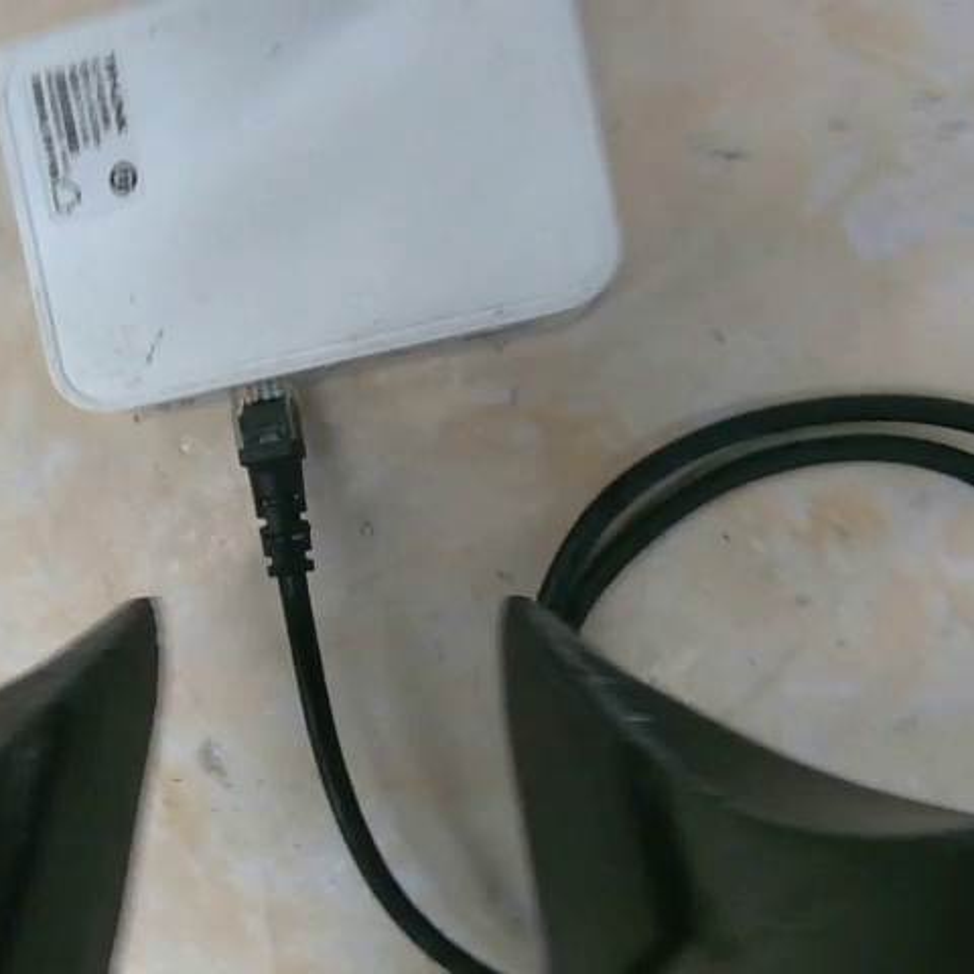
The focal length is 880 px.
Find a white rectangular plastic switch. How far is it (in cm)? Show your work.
Pixel: (309, 183)
Opposite edges: (22, 233), (595, 109)
Span in the image = √((595 - 22)² + (233 - 109)²) = 586 px
Actual span ≈ 10.3 cm
Distance from the camera = focal length · actual span / span in the image = 880 · 10.3 / 586 = 15.5 cm
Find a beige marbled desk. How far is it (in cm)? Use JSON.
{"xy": [818, 203], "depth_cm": 16.0}
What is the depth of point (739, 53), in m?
0.160
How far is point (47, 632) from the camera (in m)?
0.188
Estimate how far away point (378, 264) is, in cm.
15.0
